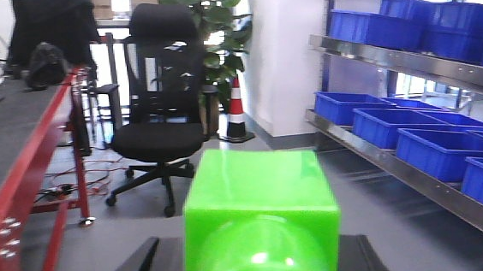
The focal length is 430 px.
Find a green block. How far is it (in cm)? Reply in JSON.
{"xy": [261, 201], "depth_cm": 9.0}
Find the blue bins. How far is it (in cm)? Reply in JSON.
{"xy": [431, 150], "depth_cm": 194.1}
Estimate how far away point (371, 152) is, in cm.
232.4
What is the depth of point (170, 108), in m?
2.55
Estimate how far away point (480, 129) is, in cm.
241.9
